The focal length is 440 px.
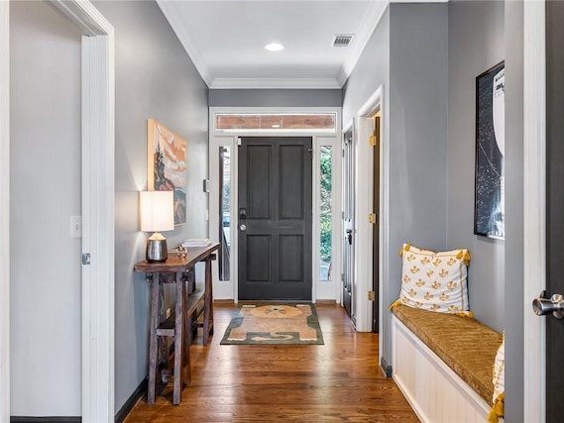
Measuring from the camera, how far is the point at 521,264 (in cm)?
136

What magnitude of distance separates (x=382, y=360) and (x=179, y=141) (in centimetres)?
233

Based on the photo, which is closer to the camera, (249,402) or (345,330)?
(249,402)

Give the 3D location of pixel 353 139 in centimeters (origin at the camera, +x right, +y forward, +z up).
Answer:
(71, 436, 72)

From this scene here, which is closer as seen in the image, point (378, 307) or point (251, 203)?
point (378, 307)

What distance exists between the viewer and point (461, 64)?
2.81m

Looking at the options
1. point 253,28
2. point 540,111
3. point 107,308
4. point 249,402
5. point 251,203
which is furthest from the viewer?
point 251,203

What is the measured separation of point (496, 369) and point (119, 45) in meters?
2.33

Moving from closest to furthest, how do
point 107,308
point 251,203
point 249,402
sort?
point 107,308, point 249,402, point 251,203

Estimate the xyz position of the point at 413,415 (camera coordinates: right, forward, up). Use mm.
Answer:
(739, 2449, -1145)

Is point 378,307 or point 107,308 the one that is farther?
point 378,307

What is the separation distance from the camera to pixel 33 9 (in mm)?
2210

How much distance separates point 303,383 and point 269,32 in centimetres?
285

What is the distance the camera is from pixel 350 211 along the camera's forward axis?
4.64 meters

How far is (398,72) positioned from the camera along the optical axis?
117 inches

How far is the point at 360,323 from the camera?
4.12 meters

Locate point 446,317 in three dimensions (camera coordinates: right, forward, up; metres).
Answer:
(0.99, 2.63, -0.64)

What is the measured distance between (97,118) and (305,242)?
3.56 metres

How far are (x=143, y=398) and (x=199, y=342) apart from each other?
113 centimetres

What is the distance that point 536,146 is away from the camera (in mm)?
1267

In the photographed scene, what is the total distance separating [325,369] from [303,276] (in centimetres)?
226

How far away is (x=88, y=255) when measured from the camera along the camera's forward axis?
215cm

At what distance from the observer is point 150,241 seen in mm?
2617
